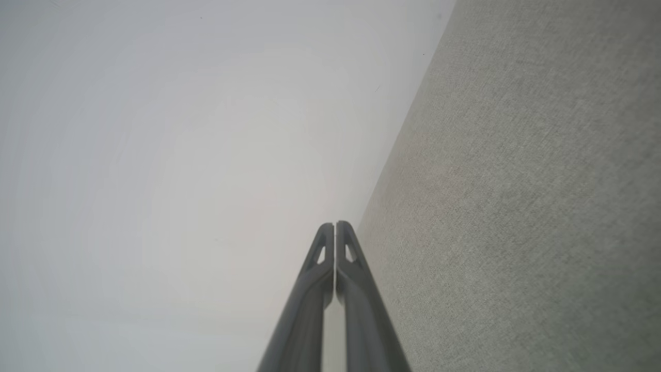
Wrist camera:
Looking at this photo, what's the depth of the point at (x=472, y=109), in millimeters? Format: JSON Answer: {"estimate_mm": 218}
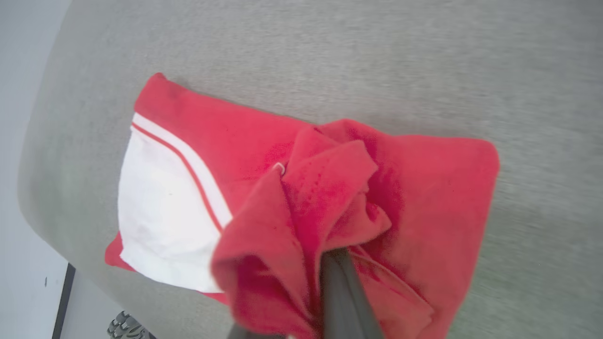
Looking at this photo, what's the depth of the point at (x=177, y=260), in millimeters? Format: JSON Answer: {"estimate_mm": 167}
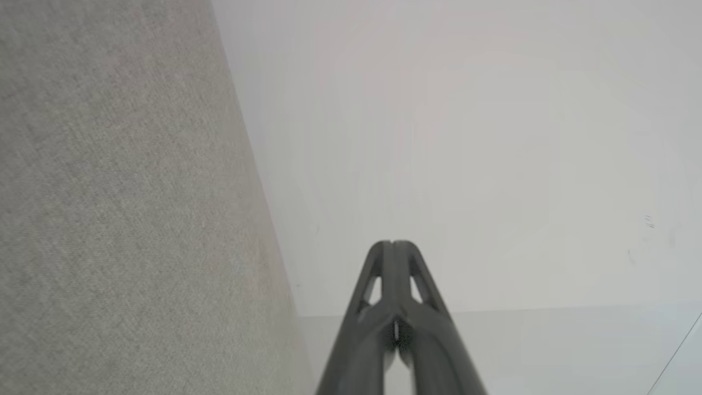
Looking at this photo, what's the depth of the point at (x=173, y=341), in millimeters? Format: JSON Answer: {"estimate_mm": 251}
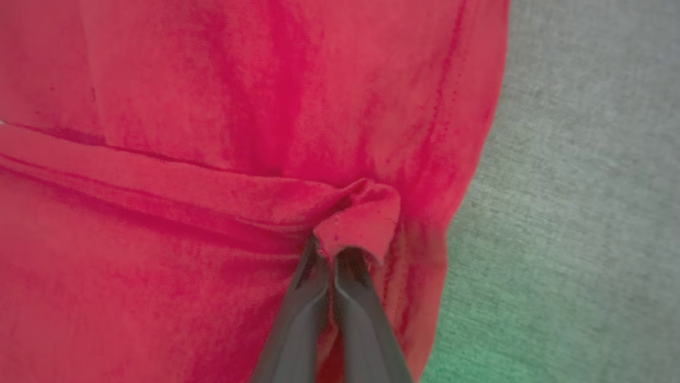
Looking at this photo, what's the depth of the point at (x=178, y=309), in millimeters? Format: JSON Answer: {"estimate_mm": 90}
